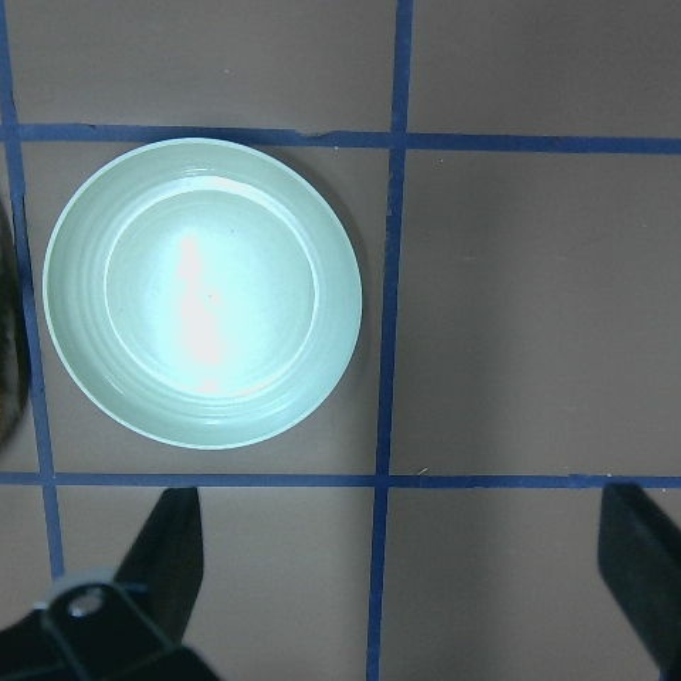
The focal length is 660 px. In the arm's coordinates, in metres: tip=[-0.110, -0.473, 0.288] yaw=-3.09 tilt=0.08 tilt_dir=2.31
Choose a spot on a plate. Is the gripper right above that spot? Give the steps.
Plate: pixel (203, 290)
Spot straight below the gripper: (359, 288)
Error right in the image: about -0.100 m
Error up in the image: about -0.001 m
Image right, in the arm's axes = (cos(yaw), sin(yaw)) = (cos(-3.09), sin(-3.09)) = (-0.999, -0.052)
Image up, in the arm's axes = (-sin(yaw), cos(yaw)) = (0.052, -0.999)
Move = error right * image right + error up * image up = -0.100 * (-0.999, -0.052) + (-0.001) * (0.052, -0.999) = (0.100, 0.006) m
Target = tip + move = (-0.110, -0.473) + (0.100, 0.006) = (-0.010, -0.467) m
Distance to move = sqrt(0.100^2 + 0.006^2) = 0.100 m
Lined up (within 0.02 m)? 0.100 >= 0.02, so no
